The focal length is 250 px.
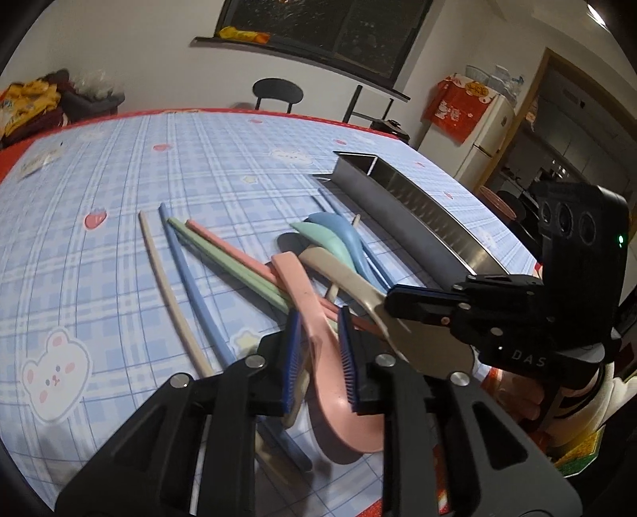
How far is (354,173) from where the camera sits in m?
0.287

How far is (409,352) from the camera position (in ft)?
0.442

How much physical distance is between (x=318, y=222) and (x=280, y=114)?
1.454 feet

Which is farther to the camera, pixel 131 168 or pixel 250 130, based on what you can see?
pixel 250 130

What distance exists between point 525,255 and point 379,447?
62.1cm

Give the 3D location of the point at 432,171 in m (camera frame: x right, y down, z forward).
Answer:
(0.317, -0.232, 0.601)

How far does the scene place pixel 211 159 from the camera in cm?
27.0

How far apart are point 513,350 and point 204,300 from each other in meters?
0.181

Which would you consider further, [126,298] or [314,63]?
[314,63]

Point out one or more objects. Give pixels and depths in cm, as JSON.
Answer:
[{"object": "table", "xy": [198, 167], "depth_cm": 24.9}, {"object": "pink spoon", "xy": [342, 417], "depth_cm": 10.7}, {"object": "chopsticks", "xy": [191, 278], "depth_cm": 14.9}, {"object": "steel tray", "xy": [398, 222], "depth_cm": 26.0}, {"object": "beige spoon", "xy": [339, 274], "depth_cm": 17.6}]

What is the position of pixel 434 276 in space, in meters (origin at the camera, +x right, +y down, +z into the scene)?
(0.124, 0.023, 0.241)

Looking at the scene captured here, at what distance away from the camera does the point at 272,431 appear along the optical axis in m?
0.101

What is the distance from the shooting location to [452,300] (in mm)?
131

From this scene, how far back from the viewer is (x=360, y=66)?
4.334 ft

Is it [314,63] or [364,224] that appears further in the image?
[314,63]

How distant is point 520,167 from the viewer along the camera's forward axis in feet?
8.450

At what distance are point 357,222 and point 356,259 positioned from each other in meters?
0.078

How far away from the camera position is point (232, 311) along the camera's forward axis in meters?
0.146
